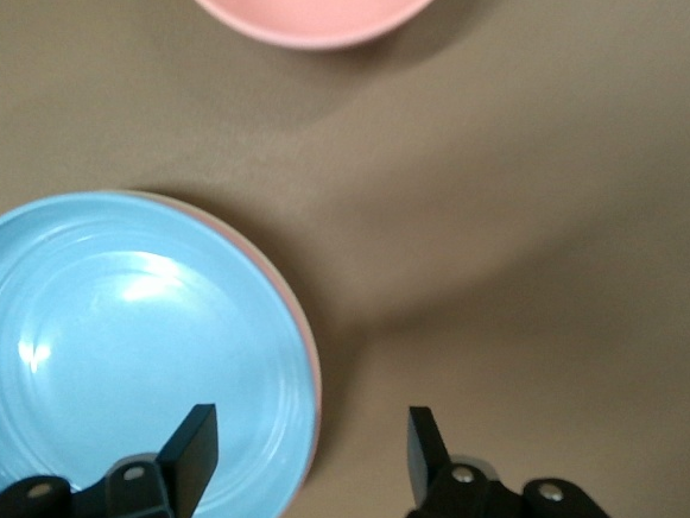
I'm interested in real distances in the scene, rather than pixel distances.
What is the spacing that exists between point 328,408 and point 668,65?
0.24 metres

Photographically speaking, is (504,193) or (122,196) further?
(504,193)

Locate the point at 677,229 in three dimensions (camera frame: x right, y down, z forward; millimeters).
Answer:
(166, -15, 227)

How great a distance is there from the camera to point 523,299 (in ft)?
0.79

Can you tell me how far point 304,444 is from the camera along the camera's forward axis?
0.714ft

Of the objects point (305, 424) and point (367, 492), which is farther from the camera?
point (367, 492)

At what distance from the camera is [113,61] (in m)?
0.24

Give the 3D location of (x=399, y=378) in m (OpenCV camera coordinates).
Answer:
(0.030, 0.066, 0.253)

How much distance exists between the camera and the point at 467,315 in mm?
244

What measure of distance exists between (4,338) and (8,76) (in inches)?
5.50

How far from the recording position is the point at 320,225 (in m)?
0.24

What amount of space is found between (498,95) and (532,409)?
0.545 ft

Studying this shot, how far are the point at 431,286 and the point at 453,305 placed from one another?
0.01 m

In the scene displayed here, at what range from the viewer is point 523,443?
25.2cm

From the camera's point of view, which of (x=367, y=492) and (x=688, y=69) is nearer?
(x=688, y=69)

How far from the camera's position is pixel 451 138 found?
0.755ft

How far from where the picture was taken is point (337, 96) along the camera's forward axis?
0.758 ft
